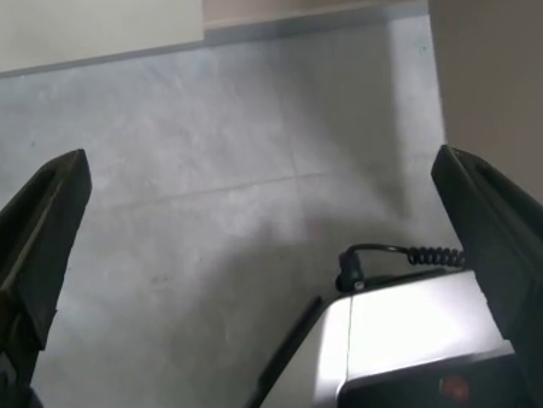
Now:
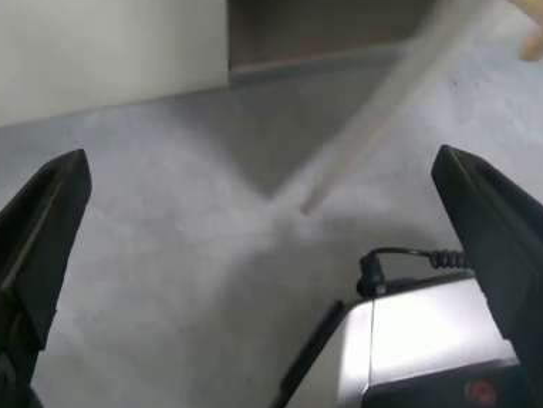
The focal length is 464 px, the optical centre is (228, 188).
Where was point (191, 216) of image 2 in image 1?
[166, 171]
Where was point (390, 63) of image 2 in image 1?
[360, 28]
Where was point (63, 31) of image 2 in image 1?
out of view
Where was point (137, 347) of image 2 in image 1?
[111, 296]
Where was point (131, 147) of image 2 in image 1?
[108, 104]
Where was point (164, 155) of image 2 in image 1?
[140, 113]
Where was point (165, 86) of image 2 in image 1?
[140, 38]
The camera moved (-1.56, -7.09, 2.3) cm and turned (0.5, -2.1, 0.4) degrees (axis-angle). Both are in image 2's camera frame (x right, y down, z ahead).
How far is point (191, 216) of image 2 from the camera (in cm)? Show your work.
In image 1: (166, 171)
Lens distortion: small
Without the rotation = (166, 171) rotated by (-0.5, 2.1, -0.4) degrees = (183, 175)
Disparity in y = 175 - 216 = -41 px
Pixels from centre = 175 - 188 = -13 px
Depth = (focal length · move down - pixels from centre · move ahead) / disparity = (464 · (-7.09) - (-13) · 2.3) / (-41) = (-3289.76 - (-29.9)) / (-41) = -3259.86 / (-41) = 79.5 cm
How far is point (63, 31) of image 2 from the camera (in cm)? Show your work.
In image 1: out of view, so can't triangulate
Depth ≈ 51.3 cm
